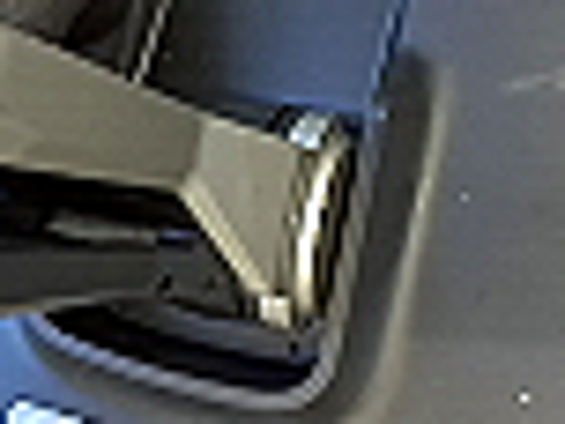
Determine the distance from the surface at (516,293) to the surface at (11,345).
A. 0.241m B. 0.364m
B. 0.364m

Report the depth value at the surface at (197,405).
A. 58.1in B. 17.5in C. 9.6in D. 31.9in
B. 17.5in

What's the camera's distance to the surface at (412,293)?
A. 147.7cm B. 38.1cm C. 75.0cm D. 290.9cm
B. 38.1cm

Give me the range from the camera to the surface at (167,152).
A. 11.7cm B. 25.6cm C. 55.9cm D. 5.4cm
B. 25.6cm

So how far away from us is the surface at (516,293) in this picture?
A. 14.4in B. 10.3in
A. 14.4in

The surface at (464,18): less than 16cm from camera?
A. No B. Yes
A. No

